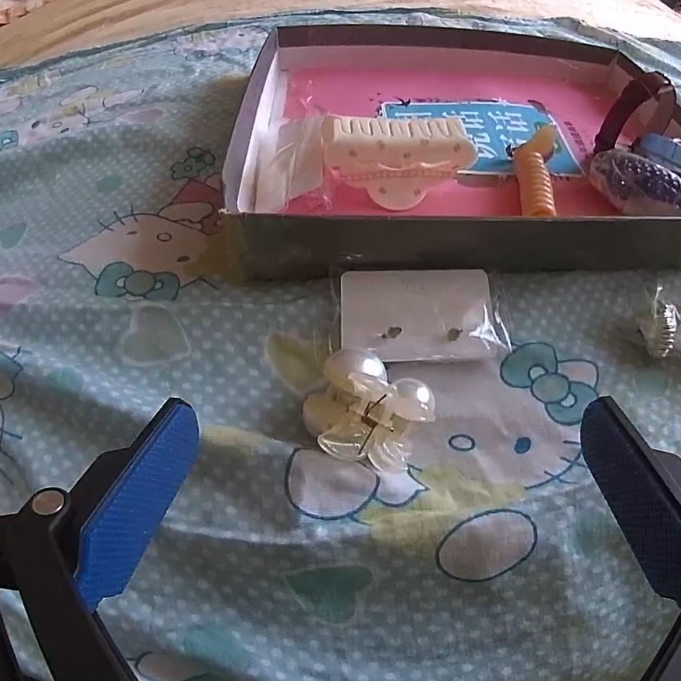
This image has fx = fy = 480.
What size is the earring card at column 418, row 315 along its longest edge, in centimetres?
6.4 centimetres
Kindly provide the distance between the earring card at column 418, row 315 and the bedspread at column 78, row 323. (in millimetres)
151 millimetres
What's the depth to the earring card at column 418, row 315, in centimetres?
19.4 centimetres
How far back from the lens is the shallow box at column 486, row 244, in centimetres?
20.1 centimetres
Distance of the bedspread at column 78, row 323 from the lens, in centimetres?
17.9 centimetres
